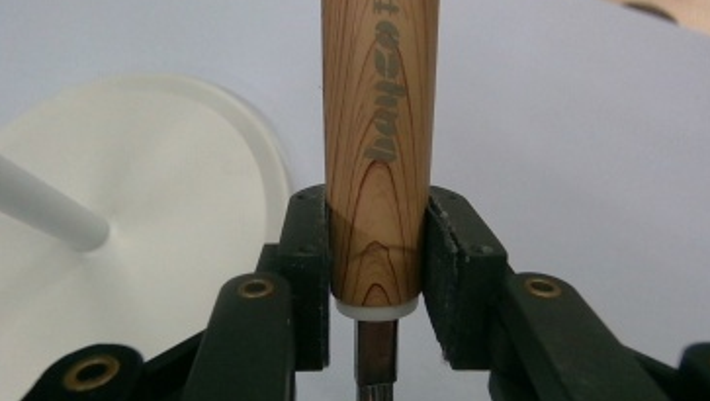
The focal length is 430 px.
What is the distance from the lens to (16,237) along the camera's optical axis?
0.742 ft

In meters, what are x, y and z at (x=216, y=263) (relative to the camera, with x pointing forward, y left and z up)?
(0.204, 0.067, -0.030)

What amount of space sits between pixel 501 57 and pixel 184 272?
0.687 ft

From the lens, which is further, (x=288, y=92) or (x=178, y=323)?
(x=288, y=92)

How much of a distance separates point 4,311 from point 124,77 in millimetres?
144

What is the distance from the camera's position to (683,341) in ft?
0.583

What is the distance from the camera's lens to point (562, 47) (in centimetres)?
24.7

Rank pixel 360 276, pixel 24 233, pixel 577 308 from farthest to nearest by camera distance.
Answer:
pixel 24 233, pixel 360 276, pixel 577 308

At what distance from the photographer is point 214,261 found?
20.5cm

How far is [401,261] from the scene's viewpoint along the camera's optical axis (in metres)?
0.093

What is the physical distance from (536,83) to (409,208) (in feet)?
0.605

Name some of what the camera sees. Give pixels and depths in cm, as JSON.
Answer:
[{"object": "whisk", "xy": [380, 122], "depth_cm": 8.6}]

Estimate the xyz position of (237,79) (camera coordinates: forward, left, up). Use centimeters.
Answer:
(26.1, 7.2, 7.4)

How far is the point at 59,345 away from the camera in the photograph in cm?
20.0

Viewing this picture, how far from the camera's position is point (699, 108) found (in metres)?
0.222

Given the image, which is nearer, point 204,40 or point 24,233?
point 24,233

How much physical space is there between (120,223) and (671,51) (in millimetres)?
314

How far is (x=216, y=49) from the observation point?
0.895 ft
